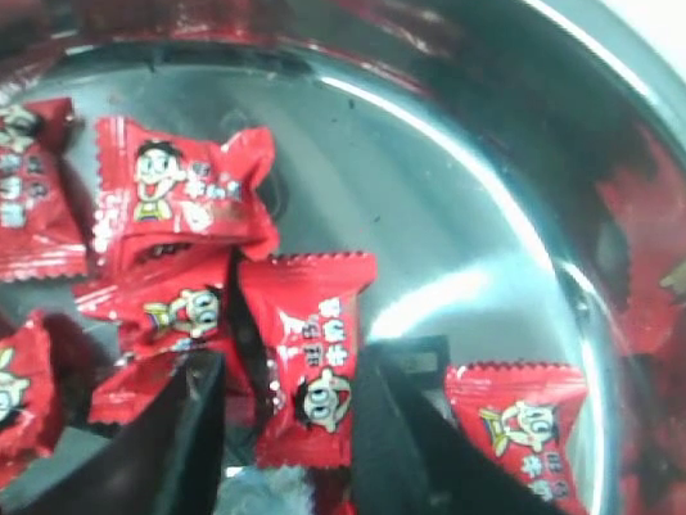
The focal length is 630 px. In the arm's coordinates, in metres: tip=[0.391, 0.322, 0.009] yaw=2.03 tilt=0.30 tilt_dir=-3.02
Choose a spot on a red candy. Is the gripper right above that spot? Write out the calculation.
Red candy: pixel (299, 297)
Going straight down, the gripper lands at: (292, 388)
Offset right in the picture ≈ 0.002 m
Offset up in the picture ≈ 0.017 m
Picture right, in the arm's axes = (cos(yaw), sin(yaw)) = (cos(2.03), sin(2.03)) = (-0.443, 0.896)
Picture up, in the arm's axes = (-sin(yaw), cos(yaw)) = (-0.896, -0.443)
Move = offset right × picture right + offset up × picture up = 0.002 × (-0.443, 0.896) + 0.017 × (-0.896, -0.443) = (-0.016, -0.006) m
Goal = tip + move = (0.391, 0.322) + (-0.016, -0.006) = (0.375, 0.316) m
Distance to move = √((-0.016)² + (-0.006)²) = 0.017 m
Lined up (within 0.02 m)? 0.017 < 0.02, so yes
